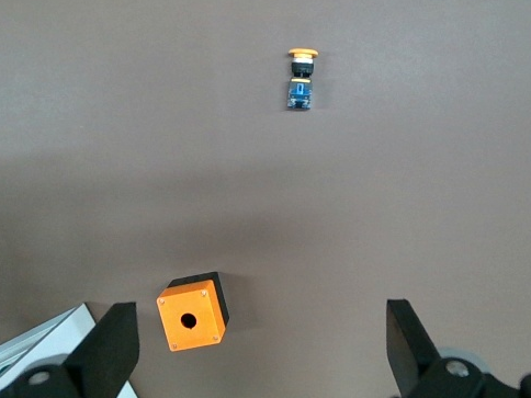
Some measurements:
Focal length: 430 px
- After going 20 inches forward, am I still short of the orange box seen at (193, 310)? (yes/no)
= No
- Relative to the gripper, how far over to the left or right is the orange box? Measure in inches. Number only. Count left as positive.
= 4.5
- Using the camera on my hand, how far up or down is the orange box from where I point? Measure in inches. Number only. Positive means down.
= 7.6
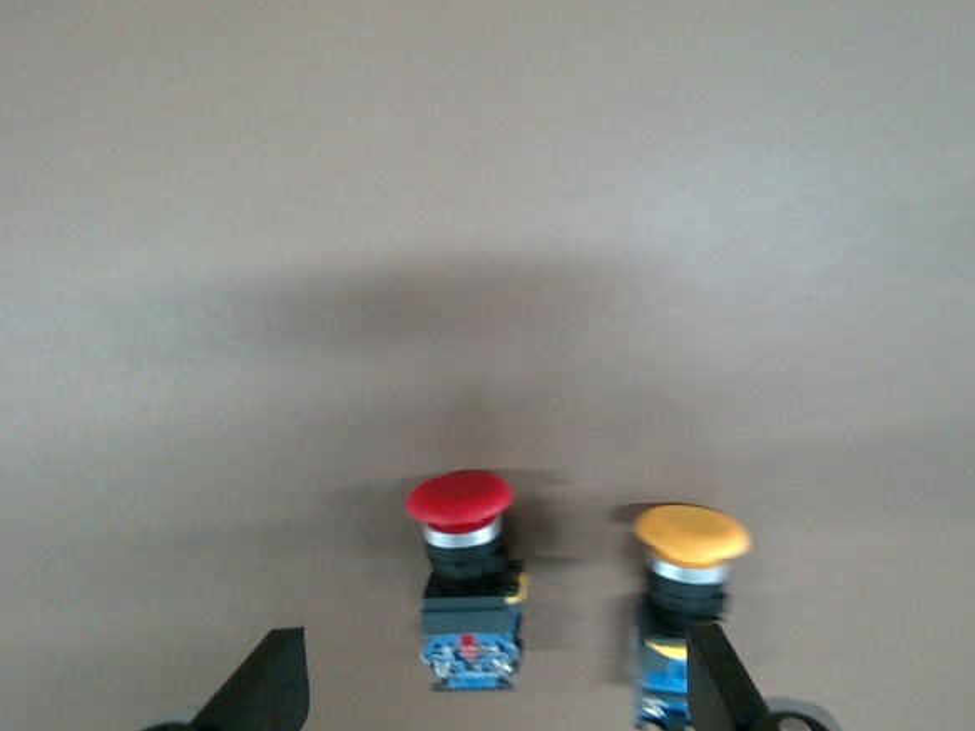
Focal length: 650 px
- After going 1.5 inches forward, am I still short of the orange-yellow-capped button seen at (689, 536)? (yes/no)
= Yes
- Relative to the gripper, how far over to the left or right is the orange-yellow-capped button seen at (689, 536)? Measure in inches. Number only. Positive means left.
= -2.5
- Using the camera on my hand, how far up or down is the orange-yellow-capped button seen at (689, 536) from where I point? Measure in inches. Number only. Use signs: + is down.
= -0.2
